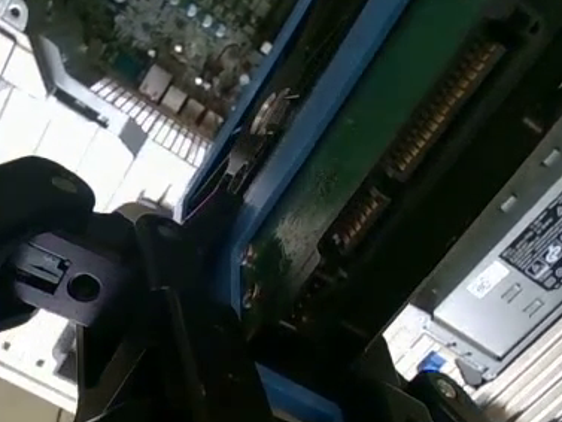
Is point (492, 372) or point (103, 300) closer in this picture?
point (103, 300)

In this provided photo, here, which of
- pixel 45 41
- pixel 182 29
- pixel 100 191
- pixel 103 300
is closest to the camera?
pixel 103 300

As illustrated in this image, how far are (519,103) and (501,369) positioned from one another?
0.362 m

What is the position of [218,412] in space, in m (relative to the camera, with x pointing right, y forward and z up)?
(-0.008, 0.076, -0.026)

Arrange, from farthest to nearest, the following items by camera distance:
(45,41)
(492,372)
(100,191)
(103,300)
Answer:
(100,191) > (492,372) > (45,41) > (103,300)

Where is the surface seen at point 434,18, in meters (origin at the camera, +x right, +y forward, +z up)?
(0.028, 0.112, 0.035)

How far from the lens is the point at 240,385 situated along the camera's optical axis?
83 mm

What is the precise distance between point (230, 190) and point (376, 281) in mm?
60

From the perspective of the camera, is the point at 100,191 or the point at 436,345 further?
the point at 100,191

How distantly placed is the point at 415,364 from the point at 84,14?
0.374m

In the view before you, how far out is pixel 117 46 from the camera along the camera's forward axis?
1.586ft

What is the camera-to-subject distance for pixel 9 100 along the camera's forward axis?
0.519 metres

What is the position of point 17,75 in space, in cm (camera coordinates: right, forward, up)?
(-15.4, 34.2, 7.9)

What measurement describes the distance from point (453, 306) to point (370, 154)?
1.058 ft

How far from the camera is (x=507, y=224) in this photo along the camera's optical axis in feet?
1.295

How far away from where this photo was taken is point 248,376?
86 mm

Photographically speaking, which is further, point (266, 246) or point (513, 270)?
point (513, 270)

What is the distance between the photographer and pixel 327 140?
12.6 cm

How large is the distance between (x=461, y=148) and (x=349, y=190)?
0.067 feet

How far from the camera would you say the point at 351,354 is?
0.114 metres

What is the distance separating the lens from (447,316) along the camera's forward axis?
40.8 centimetres

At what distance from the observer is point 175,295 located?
0.315 ft

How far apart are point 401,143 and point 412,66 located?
0.052ft
